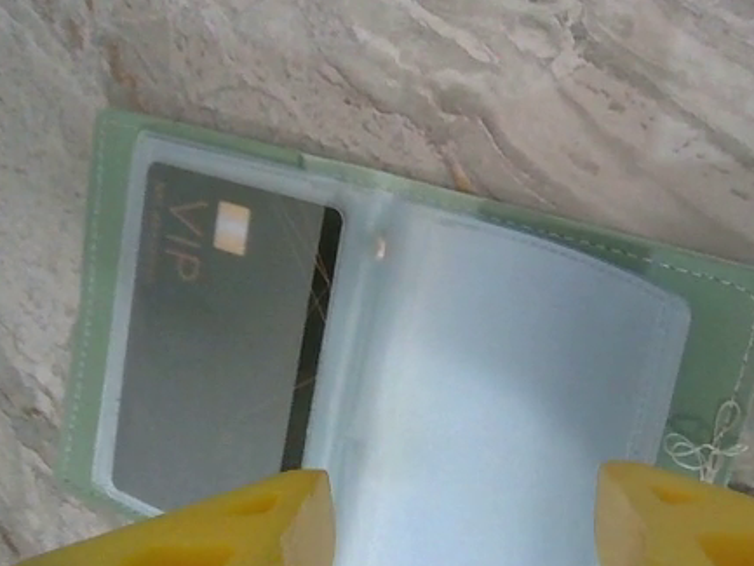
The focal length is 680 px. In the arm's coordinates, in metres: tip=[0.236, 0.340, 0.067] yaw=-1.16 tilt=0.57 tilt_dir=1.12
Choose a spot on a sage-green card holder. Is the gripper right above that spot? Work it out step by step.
Sage-green card holder: at (444, 349)
Where the gripper would land: (545, 420)
Offset right in the image ≈ -0.021 m
Offset up in the image ≈ 0.012 m
Image right, in the arm's axes = (cos(yaw), sin(yaw)) = (cos(-1.16), sin(-1.16)) = (0.399, -0.917)
Image up, in the arm's axes = (-sin(yaw), cos(yaw)) = (0.917, 0.399)
Move = offset right × image right + offset up × image up = -0.021 × (0.399, -0.917) + 0.012 × (0.917, 0.399) = (0.003, 0.024) m
New position = tip + move = (0.236, 0.340) + (0.003, 0.024) = (0.239, 0.364) m
Length of the move = √(0.003² + 0.024²) = 0.024 m
Lined up (within 0.02 m)? 0.024 ≥ 0.02, so no
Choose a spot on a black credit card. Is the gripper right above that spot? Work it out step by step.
Black credit card: at (235, 258)
Where the gripper would land: (545, 420)
Offset right in the image ≈ -0.070 m
Offset up in the image ≈ 0.032 m
Image right, in the arm's axes = (cos(yaw), sin(yaw)) = (cos(-1.16), sin(-1.16)) = (0.399, -0.917)
Image up, in the arm's axes = (-sin(yaw), cos(yaw)) = (0.917, 0.399)
Move = offset right × image right + offset up × image up = -0.070 × (0.399, -0.917) + 0.032 × (0.917, 0.399) = (0.001, 0.077) m
New position = tip + move = (0.236, 0.340) + (0.001, 0.077) = (0.237, 0.417) m
Length of the move = √(0.001² + 0.077²) = 0.077 m
Lined up (within 0.02 m)? 0.077 ≥ 0.02, so no
